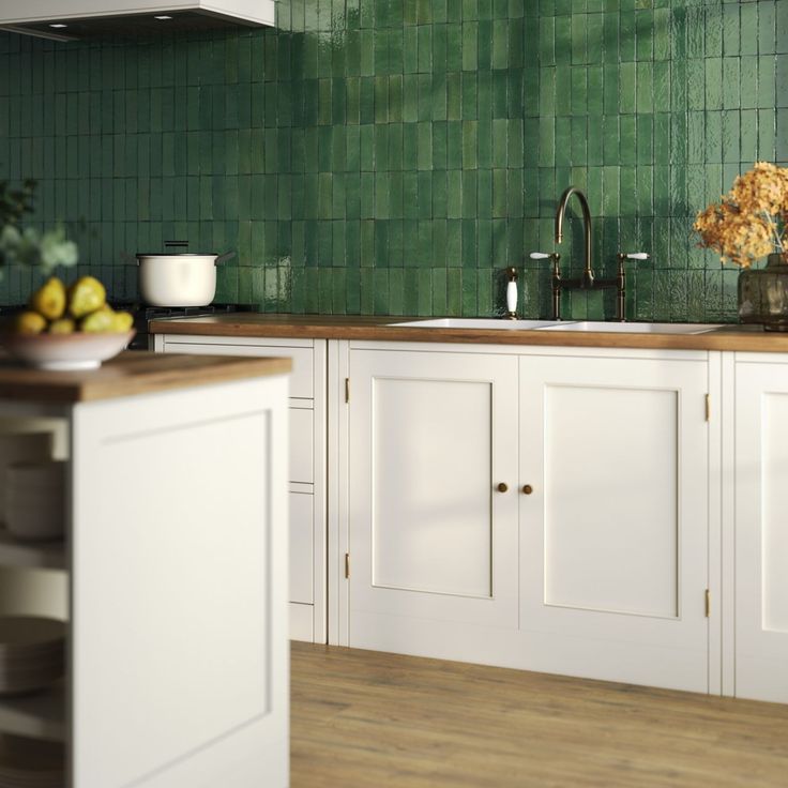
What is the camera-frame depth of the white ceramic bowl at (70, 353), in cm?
236.1
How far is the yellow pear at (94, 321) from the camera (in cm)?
240.8
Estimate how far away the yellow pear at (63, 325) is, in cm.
238.3
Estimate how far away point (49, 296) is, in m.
2.393
